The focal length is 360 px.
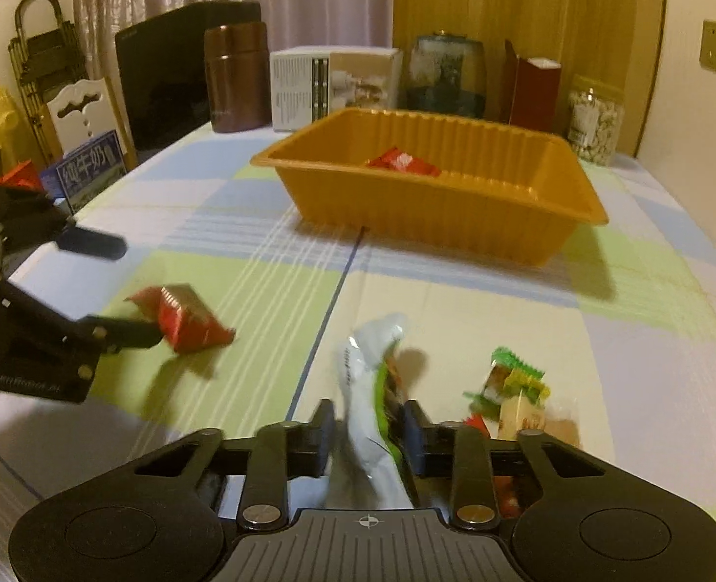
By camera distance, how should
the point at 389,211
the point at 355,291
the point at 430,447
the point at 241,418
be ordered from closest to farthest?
1. the point at 430,447
2. the point at 241,418
3. the point at 355,291
4. the point at 389,211

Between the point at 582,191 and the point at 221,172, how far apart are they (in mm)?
395

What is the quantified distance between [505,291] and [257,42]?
54.3cm

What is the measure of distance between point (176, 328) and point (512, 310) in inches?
8.22

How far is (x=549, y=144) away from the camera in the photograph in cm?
34.5

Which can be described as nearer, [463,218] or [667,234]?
[463,218]

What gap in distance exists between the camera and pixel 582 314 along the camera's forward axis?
0.225 meters

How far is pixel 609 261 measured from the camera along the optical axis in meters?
0.276

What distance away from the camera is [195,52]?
66.1 centimetres

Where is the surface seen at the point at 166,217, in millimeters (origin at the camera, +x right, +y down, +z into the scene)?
(-198, -80, 340)

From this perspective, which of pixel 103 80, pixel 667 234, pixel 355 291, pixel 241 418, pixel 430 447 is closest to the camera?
pixel 430 447

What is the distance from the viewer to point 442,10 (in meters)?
0.486

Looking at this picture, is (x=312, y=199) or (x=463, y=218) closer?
(x=463, y=218)

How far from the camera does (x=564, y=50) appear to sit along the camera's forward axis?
47.2cm

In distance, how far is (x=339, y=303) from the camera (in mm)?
238

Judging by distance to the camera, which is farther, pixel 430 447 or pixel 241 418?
pixel 241 418

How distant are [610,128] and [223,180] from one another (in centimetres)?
57.3

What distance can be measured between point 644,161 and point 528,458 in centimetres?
75.0

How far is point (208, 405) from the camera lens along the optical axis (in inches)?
6.96

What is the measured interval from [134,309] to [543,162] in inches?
16.57

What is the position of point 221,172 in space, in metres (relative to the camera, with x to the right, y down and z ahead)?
(-0.170, -0.150, 0.421)

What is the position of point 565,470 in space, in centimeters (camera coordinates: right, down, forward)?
(4.8, 4.1, 6.7)

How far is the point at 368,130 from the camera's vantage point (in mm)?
413
